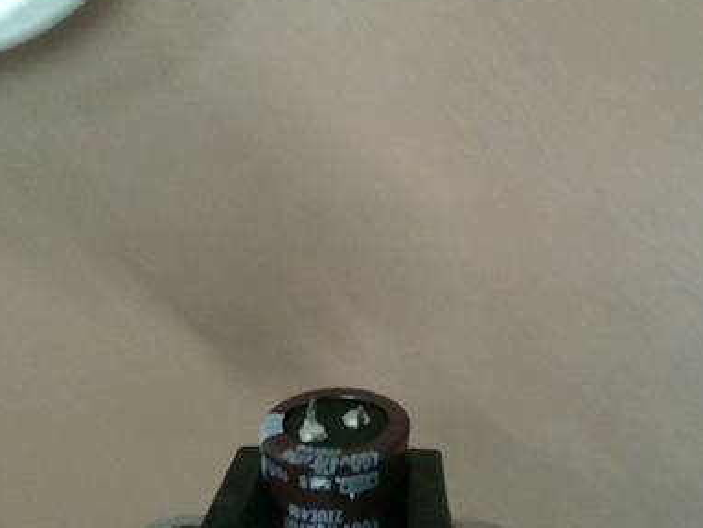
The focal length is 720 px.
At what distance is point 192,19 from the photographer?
0.683 ft

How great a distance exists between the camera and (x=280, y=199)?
0.707ft

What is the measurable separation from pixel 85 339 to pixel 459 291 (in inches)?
4.84

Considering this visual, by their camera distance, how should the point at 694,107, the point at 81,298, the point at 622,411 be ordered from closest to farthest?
the point at 694,107 < the point at 622,411 < the point at 81,298

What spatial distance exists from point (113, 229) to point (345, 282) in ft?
0.25

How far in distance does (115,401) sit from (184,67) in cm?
11.2

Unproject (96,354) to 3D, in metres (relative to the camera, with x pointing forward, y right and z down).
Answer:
(0.238, -0.084, 0.030)

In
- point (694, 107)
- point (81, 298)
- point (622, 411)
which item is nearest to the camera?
point (694, 107)

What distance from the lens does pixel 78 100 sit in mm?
220

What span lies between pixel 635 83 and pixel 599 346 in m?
0.08

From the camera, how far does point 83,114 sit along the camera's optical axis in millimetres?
220

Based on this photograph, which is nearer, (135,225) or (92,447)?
(135,225)

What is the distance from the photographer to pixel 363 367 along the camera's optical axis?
22.4cm

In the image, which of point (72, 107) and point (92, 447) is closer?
point (72, 107)

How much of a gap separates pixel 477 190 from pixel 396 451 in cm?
9.1

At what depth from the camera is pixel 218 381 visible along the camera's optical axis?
0.23m

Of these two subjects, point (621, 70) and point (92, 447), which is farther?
point (92, 447)

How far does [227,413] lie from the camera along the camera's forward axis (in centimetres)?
23.5

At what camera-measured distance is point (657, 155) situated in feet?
0.64

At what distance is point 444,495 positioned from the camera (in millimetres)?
139

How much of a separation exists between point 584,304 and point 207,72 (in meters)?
0.13

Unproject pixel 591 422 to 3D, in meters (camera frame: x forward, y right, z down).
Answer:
(0.216, 0.074, 0.048)

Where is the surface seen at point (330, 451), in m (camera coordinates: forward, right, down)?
(0.137, -0.004, 0.036)
